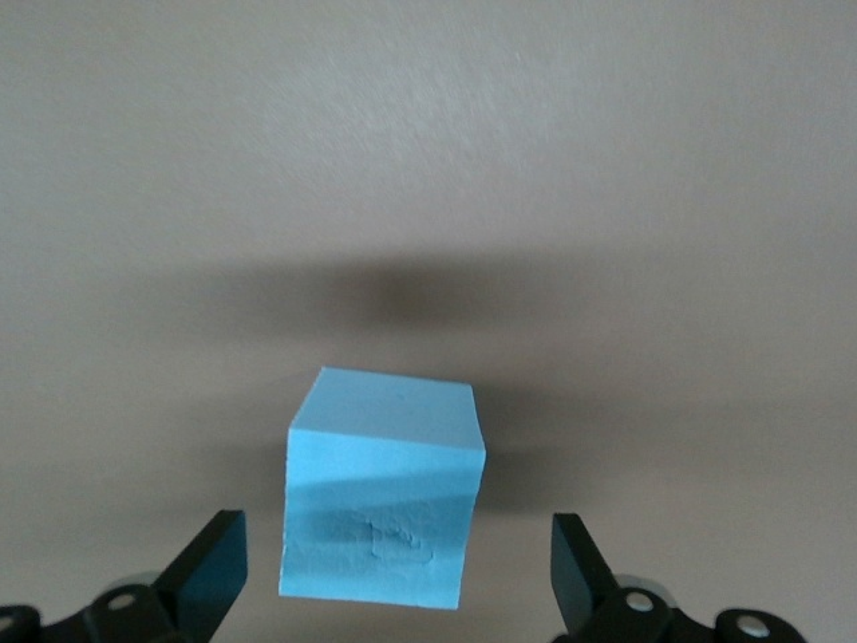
- How far should the jaws open to grab the small matte sky-blue cube located at (384,461)?
1) 5.4 centimeters
2) 22.5 centimeters
3) 8.7 centimeters
4) 14.0 centimeters
- 1) 5.4 centimeters
- Whats the length of the small matte sky-blue cube located at (384,461)
1) 15.9 centimeters
2) 11.2 centimeters
3) 7.9 centimeters
4) 5.6 centimeters
- 3) 7.9 centimeters
- Where along the depth axis is the small matte sky-blue cube located at (384,461), counting from the camera?
1) 14.7 centimeters
2) 30.4 centimeters
- 1) 14.7 centimeters
